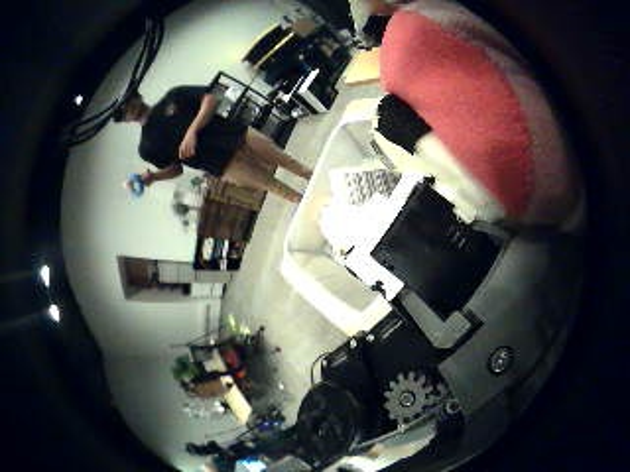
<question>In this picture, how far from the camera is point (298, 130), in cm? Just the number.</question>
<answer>201.3</answer>
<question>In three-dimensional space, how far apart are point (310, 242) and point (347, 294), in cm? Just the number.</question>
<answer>17.7</answer>
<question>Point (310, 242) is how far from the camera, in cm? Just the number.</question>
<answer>39.0</answer>
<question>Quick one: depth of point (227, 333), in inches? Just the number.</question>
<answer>98.1</answer>
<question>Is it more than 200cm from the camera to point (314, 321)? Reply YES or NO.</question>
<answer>NO</answer>
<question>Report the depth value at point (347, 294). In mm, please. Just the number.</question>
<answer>251</answer>
